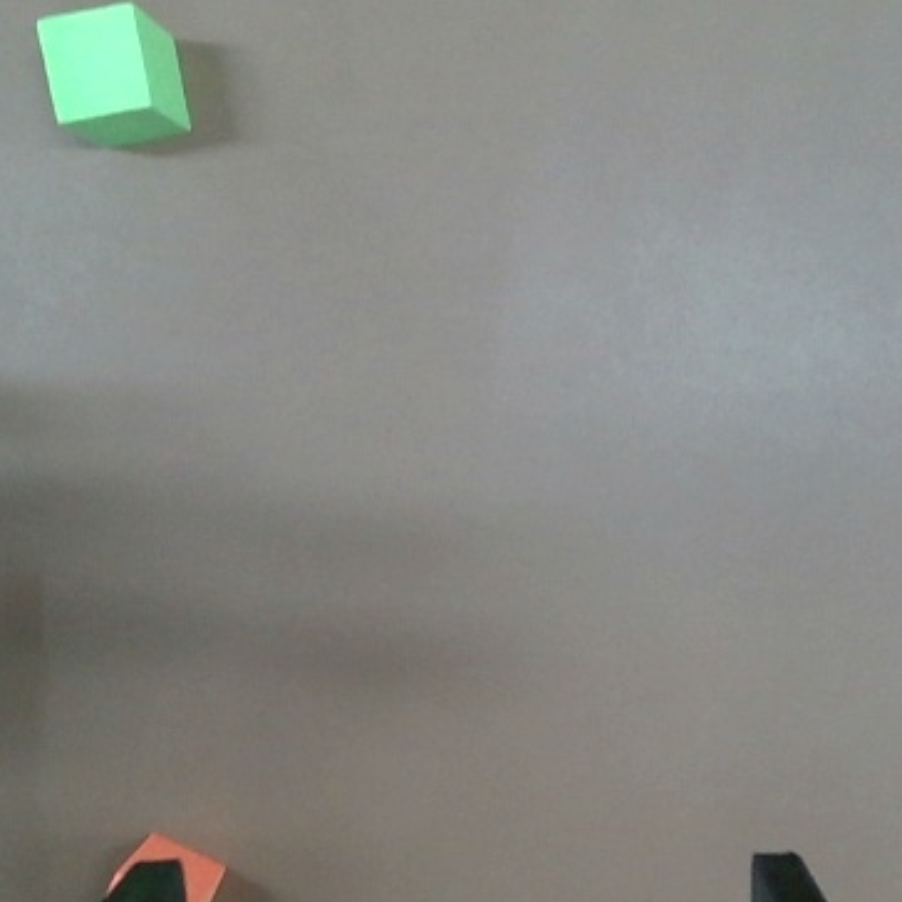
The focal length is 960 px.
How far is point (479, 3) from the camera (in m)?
0.612
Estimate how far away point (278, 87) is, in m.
0.625
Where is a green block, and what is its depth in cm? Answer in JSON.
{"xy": [115, 75], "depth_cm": 56.8}
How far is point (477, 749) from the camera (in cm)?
67.5
